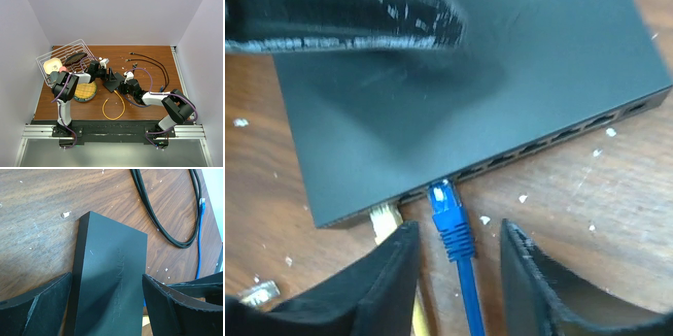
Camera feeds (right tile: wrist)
Along the viewing direction, how far away is the yellow plug near (385, 218)? Measure in millimetres. Answer: The yellow plug near (385, 218) sits about 181 mm away.
Looking at this photo, what's the depth of the flat black rectangular switch near (556, 41)? Measure in millimetres. Answer: Estimated at 163 mm.
what is distance of the spot at pixel (650, 164) to the camera
Measure in millimetres. Answer: Estimated at 168 mm.
The spot at pixel (626, 254) — depth? Measure in millimetres. Answer: Around 165 mm.
How far into the scene is the spot at pixel (621, 11), counting from the camera? Measure in millimetres. Answer: 158 mm, roughly.
The spot at pixel (566, 232): less than 200 mm from camera? True or false? Answer: true
